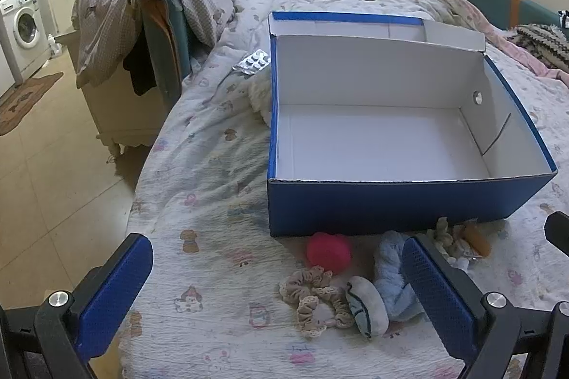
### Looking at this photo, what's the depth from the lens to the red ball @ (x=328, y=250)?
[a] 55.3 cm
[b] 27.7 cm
[b] 27.7 cm

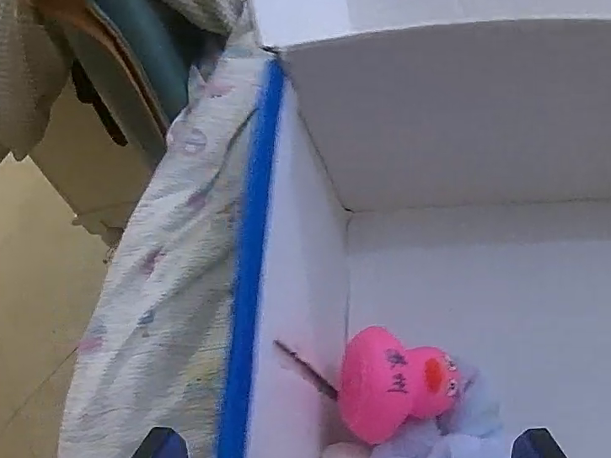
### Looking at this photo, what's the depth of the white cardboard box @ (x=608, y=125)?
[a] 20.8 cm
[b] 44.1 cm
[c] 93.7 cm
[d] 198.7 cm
[a] 20.8 cm

